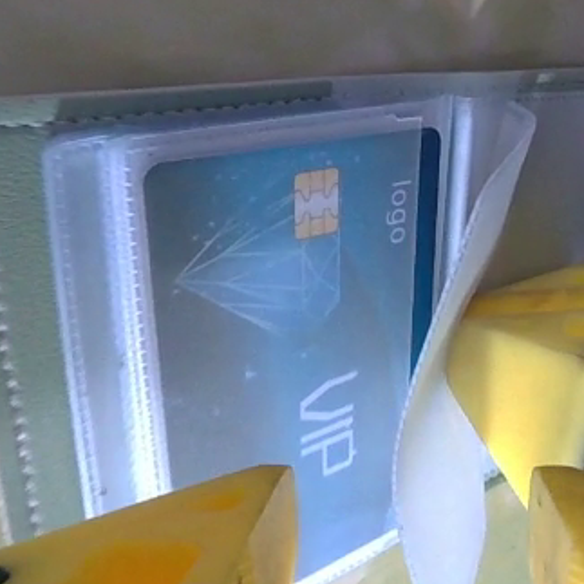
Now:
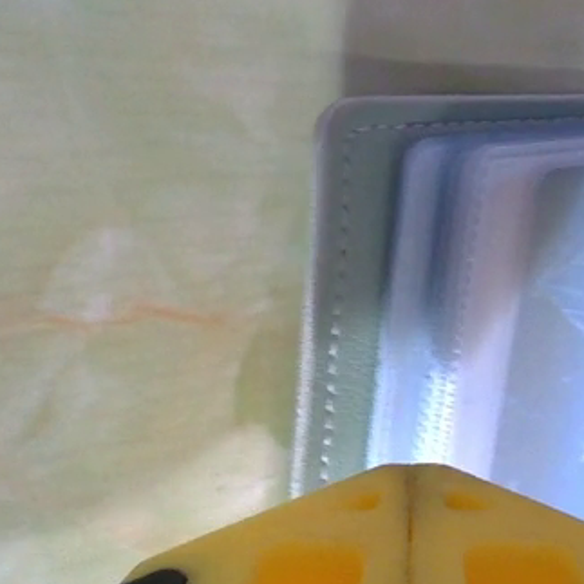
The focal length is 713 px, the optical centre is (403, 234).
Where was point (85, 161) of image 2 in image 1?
out of view
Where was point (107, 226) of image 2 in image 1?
out of view
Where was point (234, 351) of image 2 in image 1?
out of view
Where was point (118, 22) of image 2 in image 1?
out of view
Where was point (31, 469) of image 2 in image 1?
out of view
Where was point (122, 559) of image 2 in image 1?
out of view
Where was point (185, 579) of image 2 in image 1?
on the gripper
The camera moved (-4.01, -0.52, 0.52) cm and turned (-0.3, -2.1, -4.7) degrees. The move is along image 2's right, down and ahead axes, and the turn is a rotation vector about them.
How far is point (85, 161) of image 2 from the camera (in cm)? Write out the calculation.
Same point in image 1: out of view, so can't triangulate
Estimated depth ≈ 7.6 cm
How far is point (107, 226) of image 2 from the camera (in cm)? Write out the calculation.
Same point in image 1: out of view, so can't triangulate
Estimated depth ≈ 8.0 cm
